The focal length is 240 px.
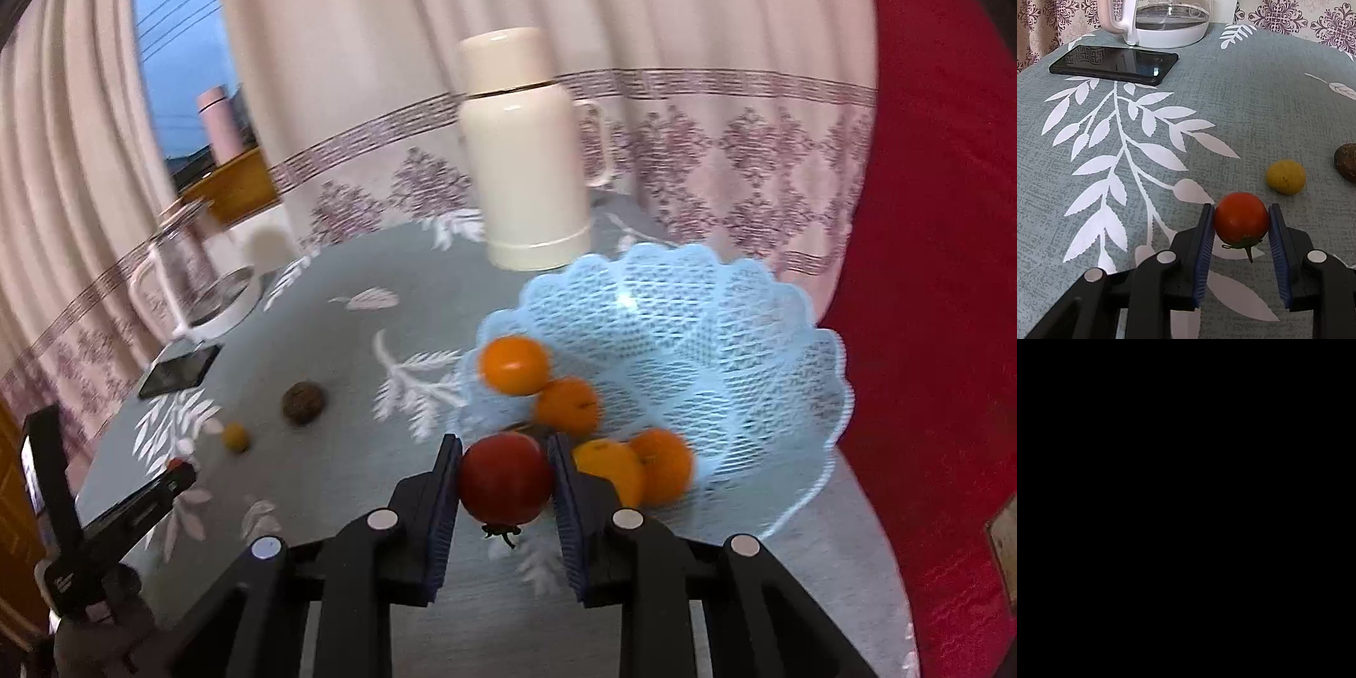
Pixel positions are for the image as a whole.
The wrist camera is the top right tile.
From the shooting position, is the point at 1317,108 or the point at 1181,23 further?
the point at 1181,23

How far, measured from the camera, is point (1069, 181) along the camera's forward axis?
16.7cm

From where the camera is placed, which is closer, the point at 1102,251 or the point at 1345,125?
the point at 1102,251

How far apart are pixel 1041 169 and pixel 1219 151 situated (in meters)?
0.146

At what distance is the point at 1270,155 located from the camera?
0.190 meters

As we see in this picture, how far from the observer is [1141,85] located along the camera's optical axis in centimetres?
25.5

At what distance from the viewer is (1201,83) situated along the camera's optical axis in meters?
0.261

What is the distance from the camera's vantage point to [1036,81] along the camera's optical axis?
255 mm

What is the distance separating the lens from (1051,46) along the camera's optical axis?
577 mm

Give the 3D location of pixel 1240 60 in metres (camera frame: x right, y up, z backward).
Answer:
(0.070, 0.150, -0.307)

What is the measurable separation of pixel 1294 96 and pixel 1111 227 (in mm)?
232

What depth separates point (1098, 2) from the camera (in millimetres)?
260

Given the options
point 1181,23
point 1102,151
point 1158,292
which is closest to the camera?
point 1158,292

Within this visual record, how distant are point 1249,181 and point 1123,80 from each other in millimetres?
182

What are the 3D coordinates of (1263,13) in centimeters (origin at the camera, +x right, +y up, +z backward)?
(14.5, 32.5, -41.3)

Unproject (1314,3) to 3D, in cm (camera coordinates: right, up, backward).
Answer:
(26.1, 36.4, -38.4)

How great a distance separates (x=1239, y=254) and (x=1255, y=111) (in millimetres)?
148

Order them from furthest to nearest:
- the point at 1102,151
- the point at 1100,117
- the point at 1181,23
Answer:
1. the point at 1181,23
2. the point at 1100,117
3. the point at 1102,151

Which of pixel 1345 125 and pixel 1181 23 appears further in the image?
pixel 1181 23

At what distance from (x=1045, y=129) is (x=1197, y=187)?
0.152m

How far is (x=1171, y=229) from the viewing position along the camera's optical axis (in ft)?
0.480

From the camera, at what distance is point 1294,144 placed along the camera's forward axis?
0.200 metres
